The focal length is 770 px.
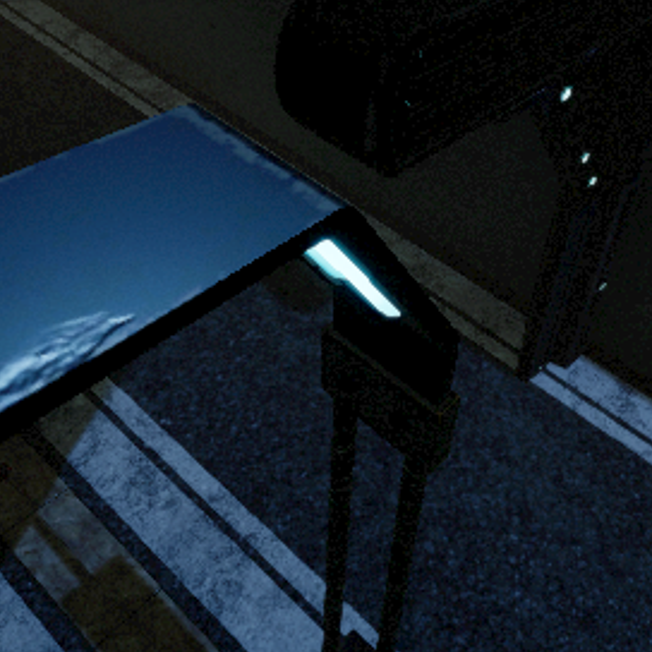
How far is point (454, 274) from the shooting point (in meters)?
9.00

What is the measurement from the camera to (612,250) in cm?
677

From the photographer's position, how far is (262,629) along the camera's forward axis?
6.53 metres

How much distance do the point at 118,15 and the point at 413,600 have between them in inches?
376

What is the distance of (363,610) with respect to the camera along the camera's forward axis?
6566 mm

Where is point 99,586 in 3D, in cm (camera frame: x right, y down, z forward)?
(-160, 186, 677)

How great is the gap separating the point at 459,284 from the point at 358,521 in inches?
121

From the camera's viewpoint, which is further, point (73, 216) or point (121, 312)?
point (73, 216)

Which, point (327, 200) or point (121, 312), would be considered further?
point (327, 200)

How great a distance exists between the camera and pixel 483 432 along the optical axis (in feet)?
24.9

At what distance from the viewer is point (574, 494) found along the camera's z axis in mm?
7125

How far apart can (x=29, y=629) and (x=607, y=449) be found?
493 cm

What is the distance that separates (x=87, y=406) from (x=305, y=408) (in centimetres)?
195

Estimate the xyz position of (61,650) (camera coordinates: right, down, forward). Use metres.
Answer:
(-1.77, 2.21, 6.53)

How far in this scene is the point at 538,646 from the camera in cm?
632

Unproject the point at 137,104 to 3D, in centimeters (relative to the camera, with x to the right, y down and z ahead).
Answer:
(-259, -321, 1121)

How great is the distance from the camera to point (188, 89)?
1151cm

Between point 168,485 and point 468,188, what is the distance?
13.5ft

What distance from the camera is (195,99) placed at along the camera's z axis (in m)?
11.3

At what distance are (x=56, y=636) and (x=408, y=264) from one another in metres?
4.76
